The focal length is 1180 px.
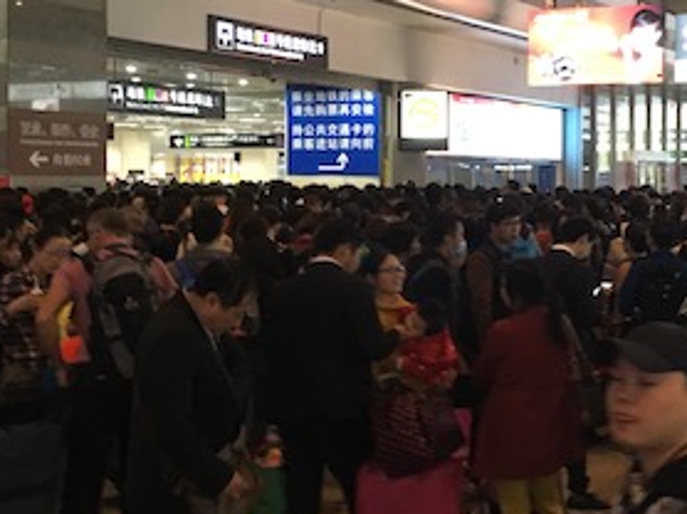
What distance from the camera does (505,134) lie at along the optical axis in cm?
2264

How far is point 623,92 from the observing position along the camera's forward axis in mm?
27259

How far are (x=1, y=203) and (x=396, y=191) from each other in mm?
6454

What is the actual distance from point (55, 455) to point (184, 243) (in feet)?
10.4

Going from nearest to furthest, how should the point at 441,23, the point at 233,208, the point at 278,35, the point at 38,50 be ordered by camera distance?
1. the point at 233,208
2. the point at 38,50
3. the point at 278,35
4. the point at 441,23

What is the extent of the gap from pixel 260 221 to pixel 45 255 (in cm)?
173

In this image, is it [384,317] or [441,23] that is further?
[441,23]

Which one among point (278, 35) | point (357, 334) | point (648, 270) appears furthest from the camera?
point (278, 35)

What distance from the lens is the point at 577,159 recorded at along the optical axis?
2545 cm

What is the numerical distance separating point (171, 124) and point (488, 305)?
23.6 m

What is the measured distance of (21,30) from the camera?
38.5 ft

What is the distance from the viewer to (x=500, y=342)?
5.07 meters

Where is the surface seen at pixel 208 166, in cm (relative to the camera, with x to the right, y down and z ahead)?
(-342, -233, 3070)

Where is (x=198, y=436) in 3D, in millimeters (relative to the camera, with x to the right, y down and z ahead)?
(-452, 566, 3850)

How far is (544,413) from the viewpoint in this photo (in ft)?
16.6

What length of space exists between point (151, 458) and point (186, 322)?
44cm

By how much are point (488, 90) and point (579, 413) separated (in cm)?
1650

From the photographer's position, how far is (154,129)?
31033 mm

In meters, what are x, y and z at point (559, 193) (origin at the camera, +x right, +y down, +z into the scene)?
(2.47, -0.72, 13.29)

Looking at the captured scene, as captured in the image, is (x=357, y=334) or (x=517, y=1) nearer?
(x=357, y=334)

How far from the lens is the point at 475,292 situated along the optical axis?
6498 millimetres

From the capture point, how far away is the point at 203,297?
12.9ft

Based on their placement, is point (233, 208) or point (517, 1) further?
point (517, 1)
